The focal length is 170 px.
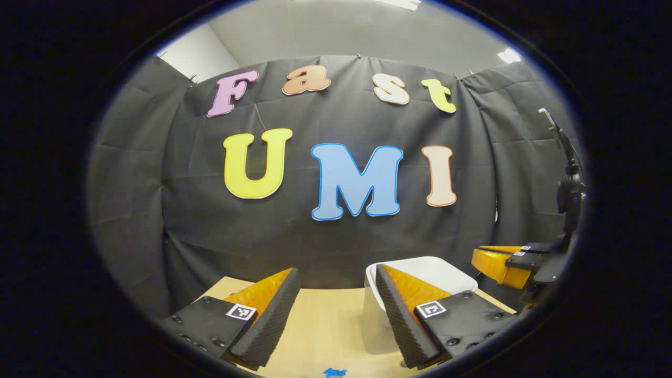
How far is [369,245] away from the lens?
0.520 metres

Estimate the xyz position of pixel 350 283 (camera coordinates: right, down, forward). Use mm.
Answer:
(56, 371, 529)

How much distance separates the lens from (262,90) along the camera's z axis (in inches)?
19.39

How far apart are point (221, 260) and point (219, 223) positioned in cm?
18.3

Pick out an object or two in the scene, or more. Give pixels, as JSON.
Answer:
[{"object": "small blue scrap", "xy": [334, 373]}, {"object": "white garbage bin", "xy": [436, 270]}, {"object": "dark stand", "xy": [569, 189]}, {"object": "wooden desktop", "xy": [325, 320]}]

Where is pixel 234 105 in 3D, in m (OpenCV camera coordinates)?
(-0.399, -0.399, 0.493)

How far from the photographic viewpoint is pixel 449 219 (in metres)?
0.492

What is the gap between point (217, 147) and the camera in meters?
0.494

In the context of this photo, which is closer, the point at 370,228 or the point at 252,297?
the point at 252,297

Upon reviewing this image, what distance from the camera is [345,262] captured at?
1.721 ft

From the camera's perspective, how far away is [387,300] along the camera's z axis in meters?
0.079

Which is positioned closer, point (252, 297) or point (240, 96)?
point (252, 297)

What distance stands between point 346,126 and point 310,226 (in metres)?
0.379

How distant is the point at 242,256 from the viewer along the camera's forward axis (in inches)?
20.21

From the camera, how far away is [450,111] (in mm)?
462

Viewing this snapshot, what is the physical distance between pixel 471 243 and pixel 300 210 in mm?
672

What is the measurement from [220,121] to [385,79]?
67.0cm
